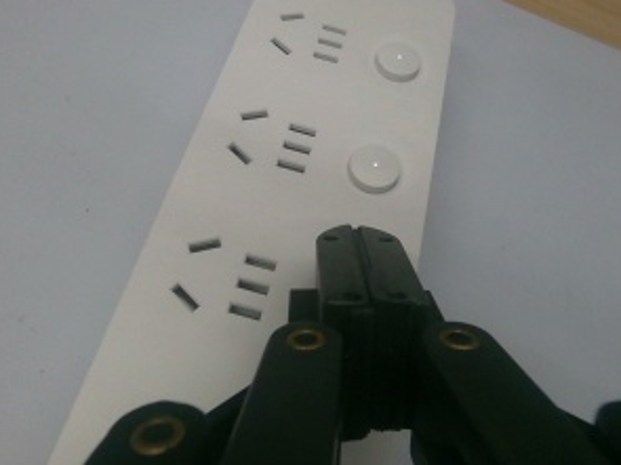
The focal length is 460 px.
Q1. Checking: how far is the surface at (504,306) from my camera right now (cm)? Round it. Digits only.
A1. 15

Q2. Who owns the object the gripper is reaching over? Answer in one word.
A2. Unknown

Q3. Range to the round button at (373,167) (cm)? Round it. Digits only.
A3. 13

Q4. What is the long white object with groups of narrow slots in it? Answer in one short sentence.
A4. It is a power strip.

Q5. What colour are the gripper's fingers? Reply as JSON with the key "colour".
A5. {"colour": "black"}

